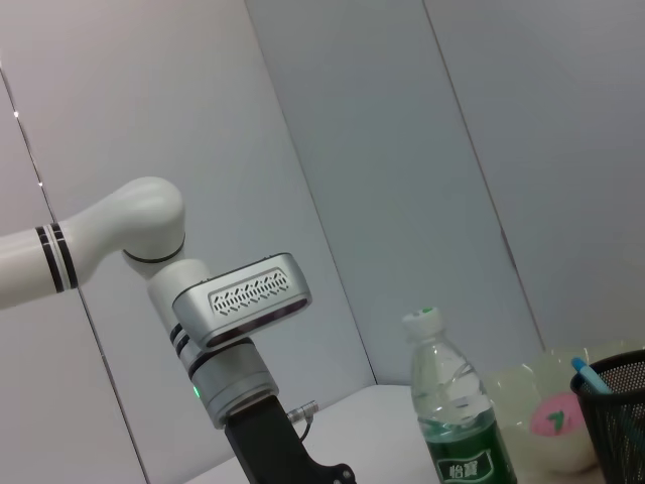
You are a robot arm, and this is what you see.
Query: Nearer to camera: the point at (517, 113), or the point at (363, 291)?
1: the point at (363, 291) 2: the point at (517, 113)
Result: 2: the point at (517, 113)
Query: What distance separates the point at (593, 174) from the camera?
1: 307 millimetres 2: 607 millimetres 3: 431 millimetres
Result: 2: 607 millimetres
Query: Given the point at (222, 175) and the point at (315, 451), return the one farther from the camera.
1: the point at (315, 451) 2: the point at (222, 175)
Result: 2: the point at (222, 175)
